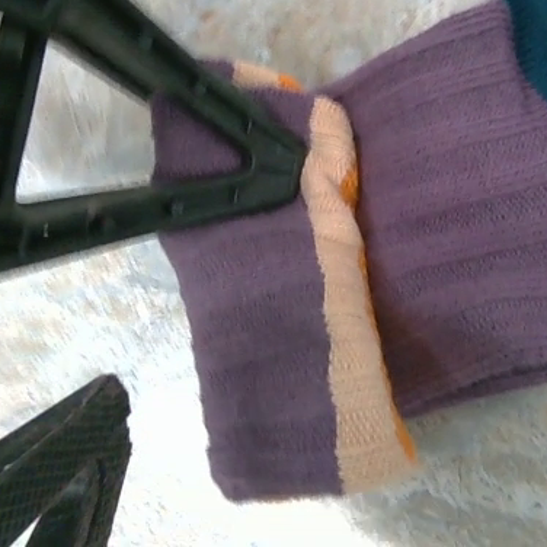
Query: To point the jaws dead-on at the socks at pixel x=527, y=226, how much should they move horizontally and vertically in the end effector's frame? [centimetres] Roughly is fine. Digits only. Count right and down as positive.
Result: (4, -1)
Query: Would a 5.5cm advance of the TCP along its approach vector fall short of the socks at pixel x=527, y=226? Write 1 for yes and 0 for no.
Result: 0
